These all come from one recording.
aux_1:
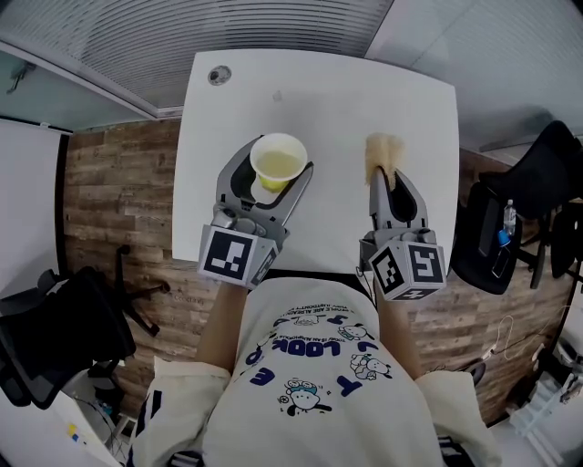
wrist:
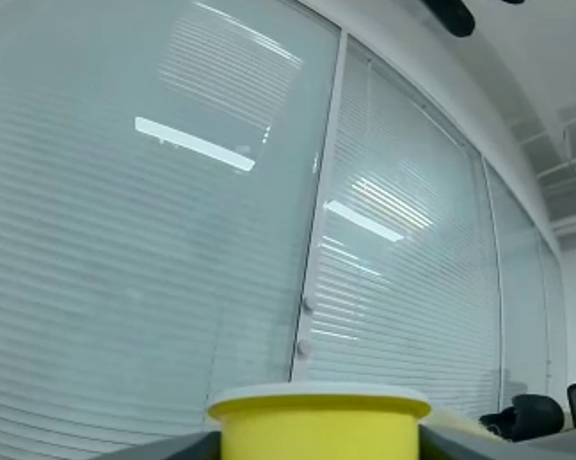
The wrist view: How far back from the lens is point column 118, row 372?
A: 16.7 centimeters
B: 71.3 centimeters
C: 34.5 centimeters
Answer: C
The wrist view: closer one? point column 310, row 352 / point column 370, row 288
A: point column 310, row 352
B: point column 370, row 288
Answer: A
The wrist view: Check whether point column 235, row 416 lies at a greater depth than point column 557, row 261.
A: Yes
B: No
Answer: B
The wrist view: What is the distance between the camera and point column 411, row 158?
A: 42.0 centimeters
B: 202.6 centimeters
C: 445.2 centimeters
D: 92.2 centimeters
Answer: D
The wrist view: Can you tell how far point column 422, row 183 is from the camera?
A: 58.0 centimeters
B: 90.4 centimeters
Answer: B
